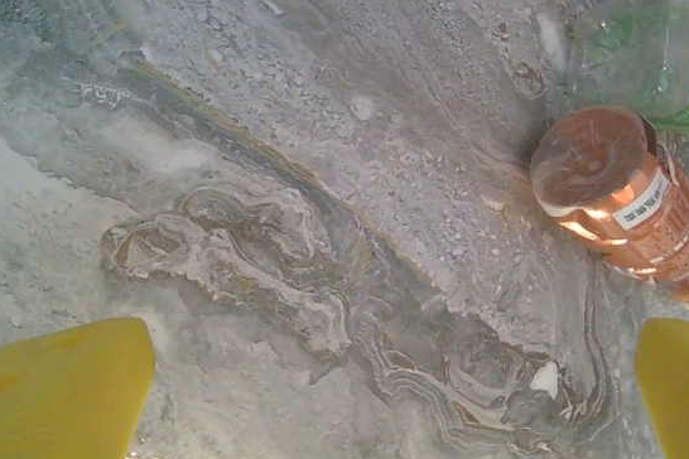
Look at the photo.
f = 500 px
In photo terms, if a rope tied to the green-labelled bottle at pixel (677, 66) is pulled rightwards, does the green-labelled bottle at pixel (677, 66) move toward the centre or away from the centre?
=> away from the centre
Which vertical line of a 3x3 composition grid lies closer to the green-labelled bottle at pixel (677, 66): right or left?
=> right
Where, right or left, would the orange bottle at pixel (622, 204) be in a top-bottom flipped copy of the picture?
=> right
